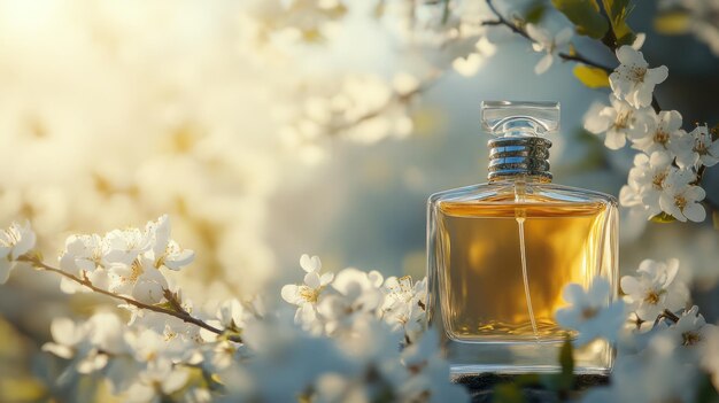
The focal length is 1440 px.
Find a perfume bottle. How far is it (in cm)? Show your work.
Location: (517, 253)
Edge pixels: (505, 372), (531, 103)
Apparent size = sqrt((531 - 505)**2 + (372 - 103)**2) = 270 px
Physical size ~ 10.4 cm
Depth = focal length * physical size / apparent size = 1440 * 10.4 / 270 = 55.5 cm
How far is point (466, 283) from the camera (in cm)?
55.5
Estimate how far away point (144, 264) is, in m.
0.519
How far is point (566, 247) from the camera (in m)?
0.556
